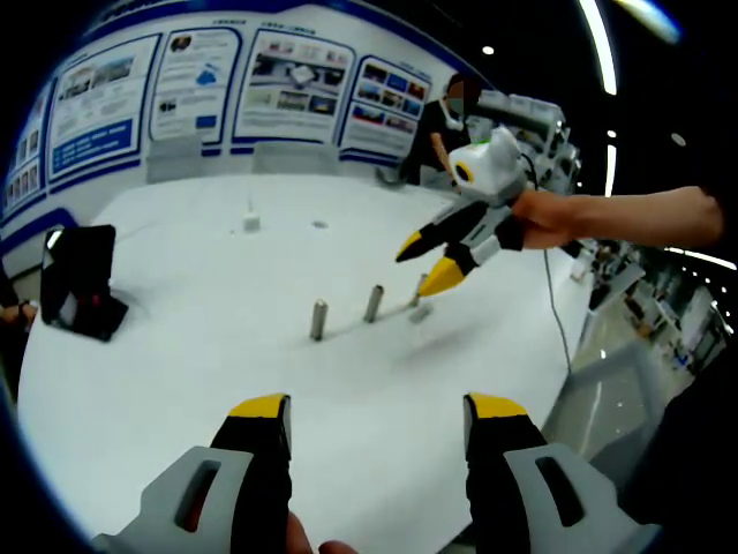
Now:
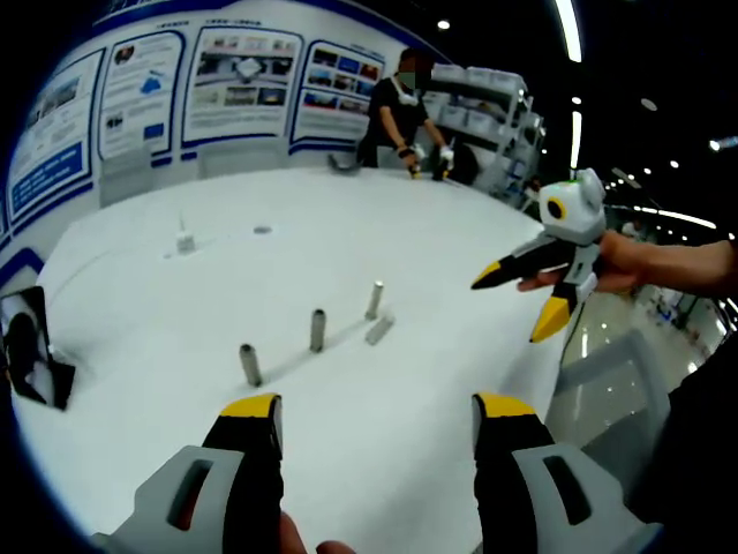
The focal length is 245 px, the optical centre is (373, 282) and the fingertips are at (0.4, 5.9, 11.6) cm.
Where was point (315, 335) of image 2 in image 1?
[370, 307]
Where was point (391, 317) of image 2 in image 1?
[430, 307]
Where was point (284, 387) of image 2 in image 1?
[334, 350]
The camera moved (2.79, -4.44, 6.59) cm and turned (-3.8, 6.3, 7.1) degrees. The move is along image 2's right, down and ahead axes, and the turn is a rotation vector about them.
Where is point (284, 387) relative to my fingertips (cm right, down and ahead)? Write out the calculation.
Match in image 1: (334, 350)
Lens distortion: too large to triangulate
Depth ≈ 22.2 cm
Right of the camera ≈ -9.0 cm
Down from the camera ≈ 10.6 cm
From the fingertips = (right, down, depth) - fingertips = (-9.0, 10.6, 22.2) - (0.4, 5.9, 11.6) = (-9.4, 4.7, 10.6) cm
Between the fingers? no
